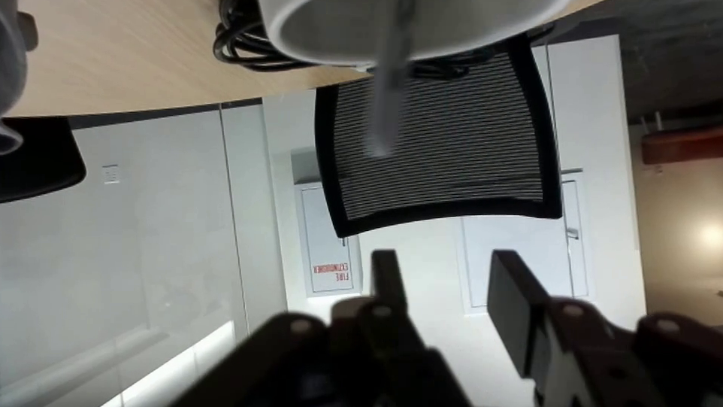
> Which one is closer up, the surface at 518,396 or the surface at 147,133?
The surface at 518,396
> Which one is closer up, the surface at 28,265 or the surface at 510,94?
The surface at 510,94
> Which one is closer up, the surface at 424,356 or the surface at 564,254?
The surface at 424,356
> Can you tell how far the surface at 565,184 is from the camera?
About 3.58 meters
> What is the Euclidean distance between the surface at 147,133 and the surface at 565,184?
About 2.98 meters
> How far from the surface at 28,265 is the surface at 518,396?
About 3.70 meters
